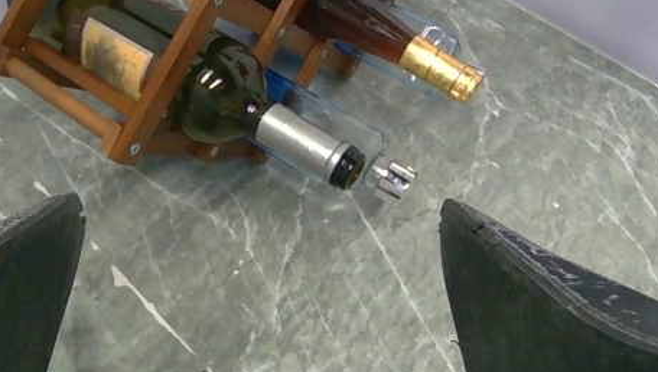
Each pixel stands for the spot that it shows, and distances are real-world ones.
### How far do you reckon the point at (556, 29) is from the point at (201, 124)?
55.1cm

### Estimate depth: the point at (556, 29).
78.7cm

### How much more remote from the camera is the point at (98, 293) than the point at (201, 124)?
7.0cm

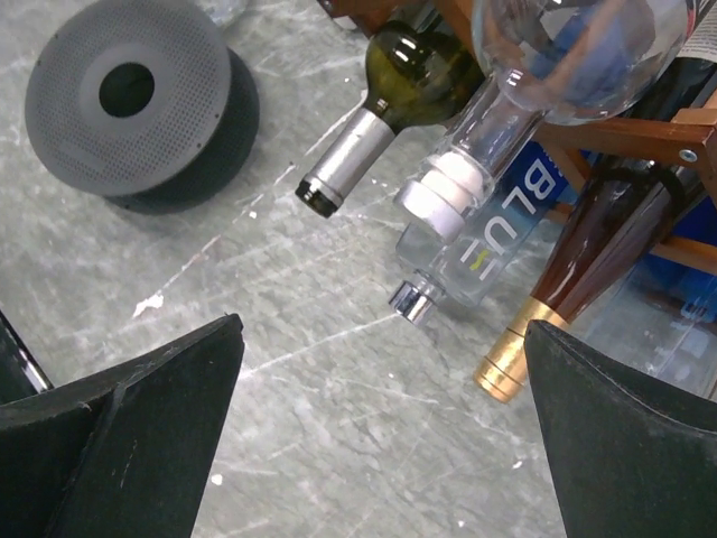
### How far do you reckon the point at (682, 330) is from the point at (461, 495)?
22.1cm

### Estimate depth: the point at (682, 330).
34.6cm

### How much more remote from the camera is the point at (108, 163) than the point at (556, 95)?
24.1cm

